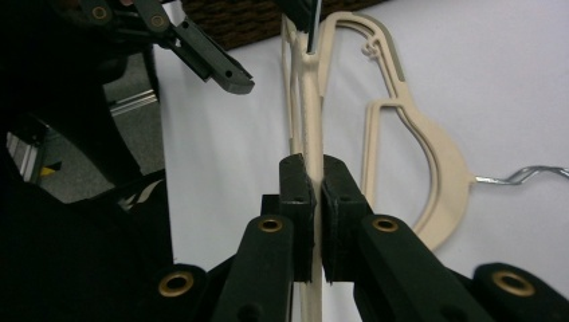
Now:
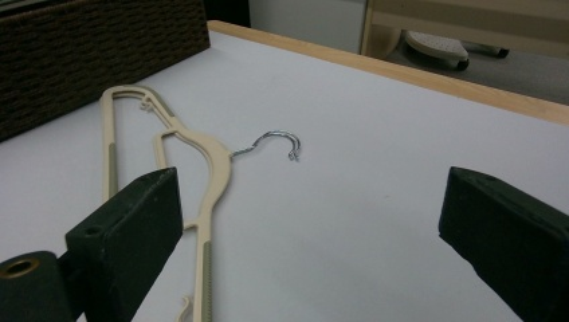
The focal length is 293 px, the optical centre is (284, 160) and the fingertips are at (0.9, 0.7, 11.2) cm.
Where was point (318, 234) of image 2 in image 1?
out of view
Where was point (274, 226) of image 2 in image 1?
out of view
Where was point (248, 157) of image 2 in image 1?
[499, 194]
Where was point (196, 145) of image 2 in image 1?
[423, 141]
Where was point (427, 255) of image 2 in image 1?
out of view
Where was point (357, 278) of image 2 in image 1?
out of view
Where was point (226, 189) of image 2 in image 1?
[446, 240]
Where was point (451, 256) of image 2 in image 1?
out of view
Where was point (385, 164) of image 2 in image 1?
out of view
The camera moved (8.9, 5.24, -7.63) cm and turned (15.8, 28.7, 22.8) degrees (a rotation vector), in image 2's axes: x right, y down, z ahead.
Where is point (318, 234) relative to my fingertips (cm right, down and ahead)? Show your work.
Same point in image 1: out of view, so can't triangulate
Estimated depth: about 25.3 cm
Right of the camera = (x - centre x) * depth / focal length = (318 - 284) * 25.3 / 293 = 2.9 cm
Down from the camera = (y - centre y) * depth / focal length = (234 - 160) * 25.3 / 293 = 6.4 cm
From the fingertips = (right, down, depth) - fingertips = (2.9, 6.4, 25.3) - (0.9, 0.7, 11.2) = (2.0, 5.7, 14.1) cm
Would the fingertips close on that exact spot? no
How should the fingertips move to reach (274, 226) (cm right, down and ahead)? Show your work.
Same point in image 1: out of view, so can't triangulate
Estimated depth: about 26.0 cm
Right of the camera = (x - centre x) * depth / focal length = (274 - 284) * 26.0 / 293 = -0.9 cm
Down from the camera = (y - centre y) * depth / focal length = (226 - 160) * 26.0 / 293 = 5.9 cm
From the fingertips = (right, down, depth) - fingertips = (-0.9, 5.9, 26.0) - (0.9, 0.7, 11.2) = (-1.8, 5.2, 14.8) cm
Would the fingertips close on that exact spot? no
